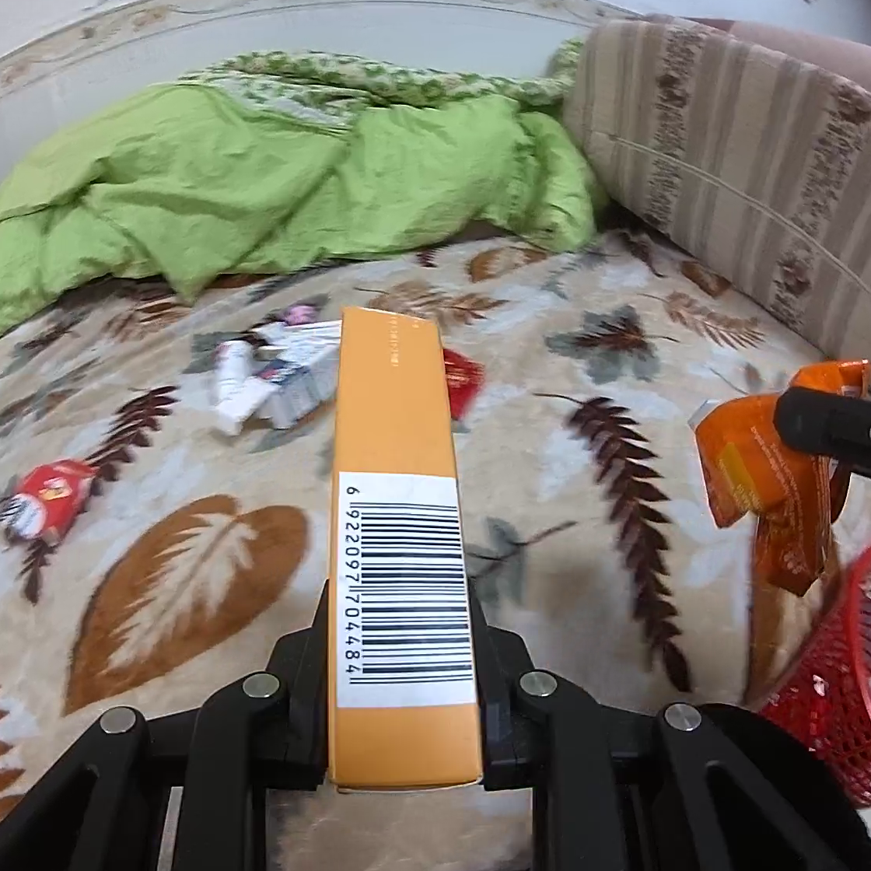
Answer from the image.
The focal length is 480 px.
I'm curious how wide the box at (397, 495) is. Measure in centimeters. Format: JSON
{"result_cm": 2.3}
